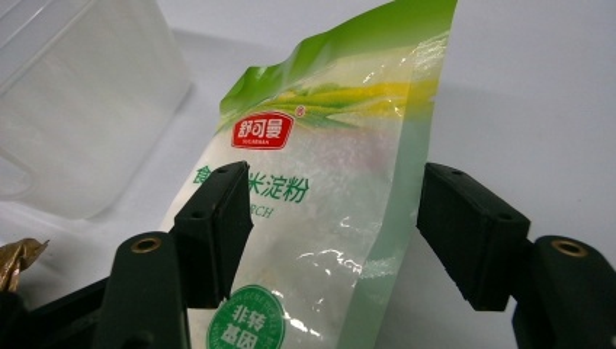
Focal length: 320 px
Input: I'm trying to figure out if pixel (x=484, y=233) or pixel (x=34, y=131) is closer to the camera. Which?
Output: Pixel (x=484, y=233).
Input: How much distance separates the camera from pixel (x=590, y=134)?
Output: Approx. 17.8 cm.
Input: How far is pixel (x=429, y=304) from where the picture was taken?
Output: Approx. 14.9 cm.
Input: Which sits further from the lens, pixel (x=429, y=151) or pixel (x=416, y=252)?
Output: Pixel (x=429, y=151).
